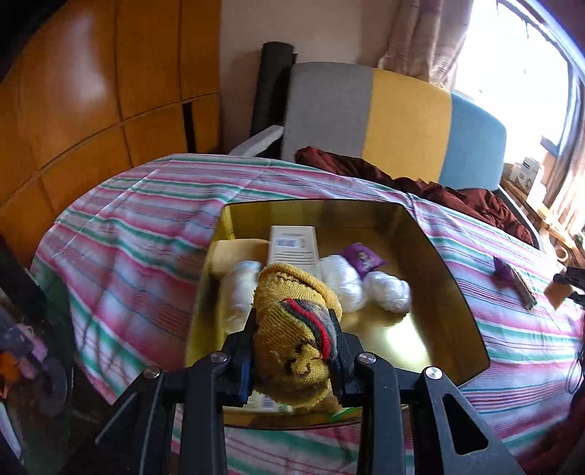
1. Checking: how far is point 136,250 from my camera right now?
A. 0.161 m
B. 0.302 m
B. 0.302 m
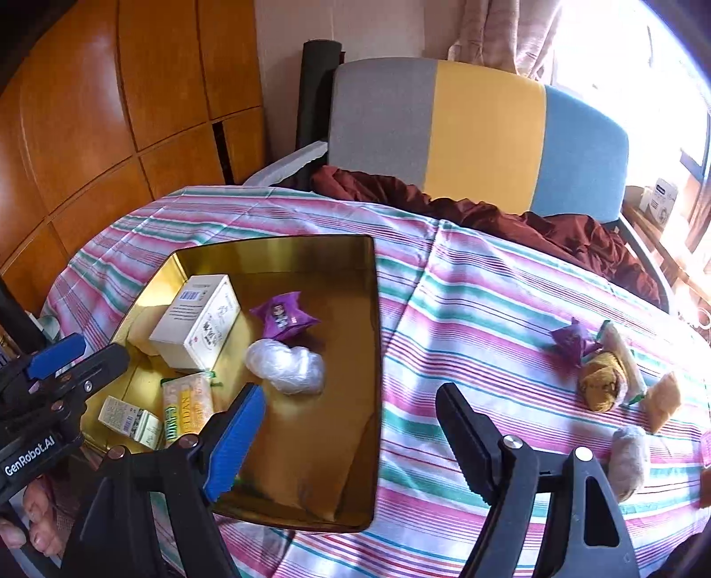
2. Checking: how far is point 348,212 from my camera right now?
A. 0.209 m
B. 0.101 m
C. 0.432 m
C. 0.432 m
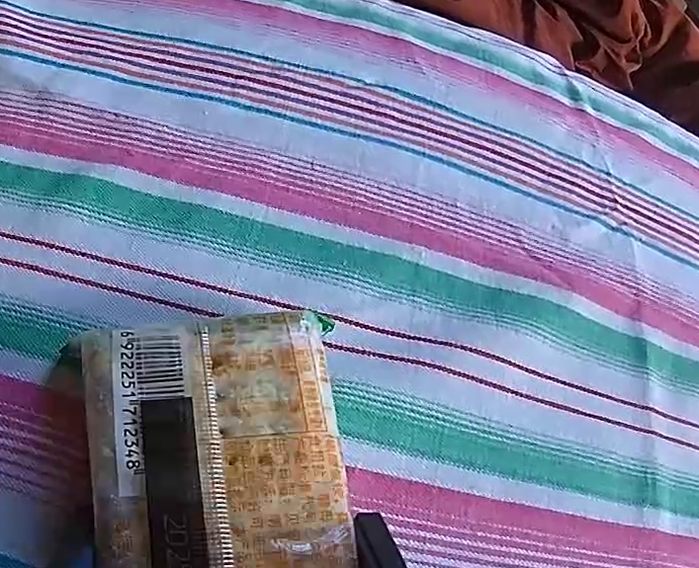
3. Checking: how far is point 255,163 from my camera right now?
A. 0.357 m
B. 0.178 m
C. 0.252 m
B. 0.178 m
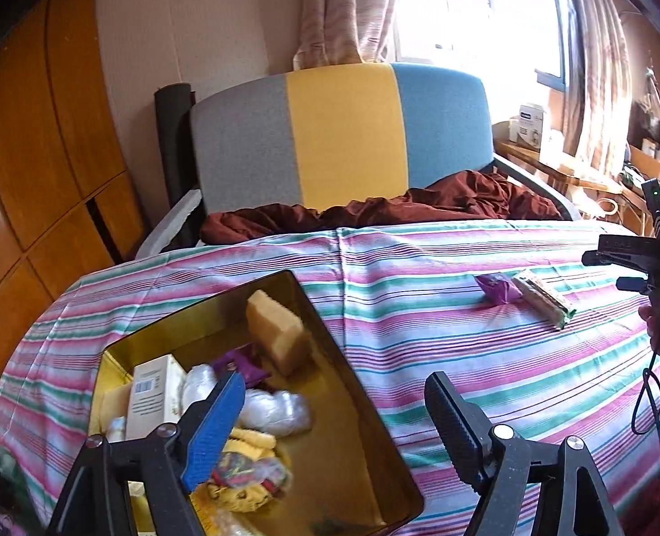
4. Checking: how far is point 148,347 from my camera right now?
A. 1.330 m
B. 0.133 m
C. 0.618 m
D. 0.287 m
D. 0.287 m
